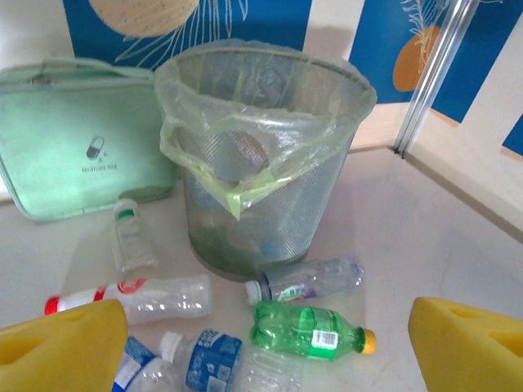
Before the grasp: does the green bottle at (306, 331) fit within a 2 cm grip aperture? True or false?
false

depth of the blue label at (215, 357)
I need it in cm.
About 34 cm from the camera.

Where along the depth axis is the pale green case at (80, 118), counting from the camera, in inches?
I'd estimate 18 in.

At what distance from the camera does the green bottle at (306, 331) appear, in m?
The depth is 0.38 m.

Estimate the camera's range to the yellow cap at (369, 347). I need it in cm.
The camera is 40 cm from the yellow cap at (369, 347).

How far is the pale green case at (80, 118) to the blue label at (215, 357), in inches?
I'd say 15 in.

